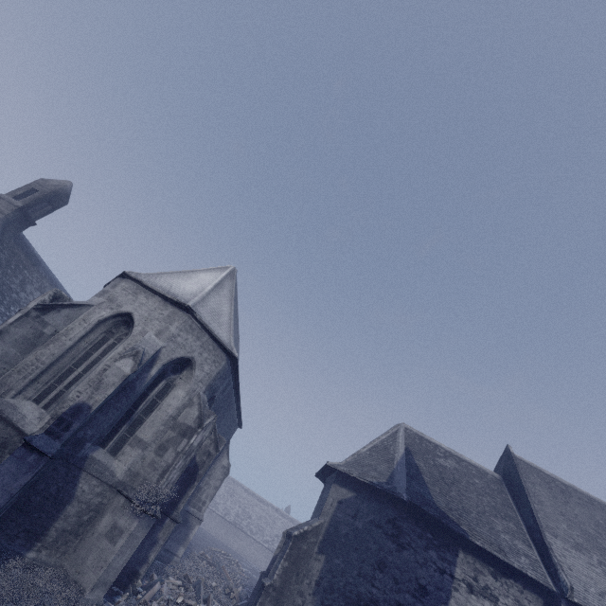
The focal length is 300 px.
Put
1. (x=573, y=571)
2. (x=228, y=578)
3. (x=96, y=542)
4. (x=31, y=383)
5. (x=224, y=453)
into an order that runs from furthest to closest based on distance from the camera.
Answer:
(x=228, y=578) > (x=224, y=453) > (x=573, y=571) > (x=31, y=383) > (x=96, y=542)

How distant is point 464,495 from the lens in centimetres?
1413

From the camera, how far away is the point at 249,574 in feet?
115

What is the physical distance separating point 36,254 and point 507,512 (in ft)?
101

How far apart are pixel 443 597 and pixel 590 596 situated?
5.44 m

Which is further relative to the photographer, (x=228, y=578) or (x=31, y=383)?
(x=228, y=578)

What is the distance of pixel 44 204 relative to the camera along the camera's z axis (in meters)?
18.9

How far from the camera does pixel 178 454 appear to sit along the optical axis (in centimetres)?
949

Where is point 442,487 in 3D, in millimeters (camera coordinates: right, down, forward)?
(6475, 8538, 14047)

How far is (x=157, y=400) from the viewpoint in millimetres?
10414

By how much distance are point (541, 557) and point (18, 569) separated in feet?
58.0

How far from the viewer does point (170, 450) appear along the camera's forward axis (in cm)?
963

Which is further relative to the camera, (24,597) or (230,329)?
(230,329)

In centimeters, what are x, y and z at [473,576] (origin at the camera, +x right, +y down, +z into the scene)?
(649, 1038, 1151)

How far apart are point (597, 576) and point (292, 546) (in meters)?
12.4

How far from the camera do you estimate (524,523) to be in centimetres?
1409

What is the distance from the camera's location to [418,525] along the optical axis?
1225 cm

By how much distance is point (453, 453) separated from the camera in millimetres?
17344

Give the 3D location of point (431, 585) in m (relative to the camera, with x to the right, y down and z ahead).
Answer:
(4.73, 10.42, 11.17)

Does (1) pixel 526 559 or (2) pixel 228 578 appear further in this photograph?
(2) pixel 228 578

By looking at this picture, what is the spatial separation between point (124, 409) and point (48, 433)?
7.24 ft

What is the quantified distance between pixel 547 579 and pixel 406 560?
536 cm

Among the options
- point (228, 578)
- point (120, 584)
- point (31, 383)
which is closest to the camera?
point (31, 383)
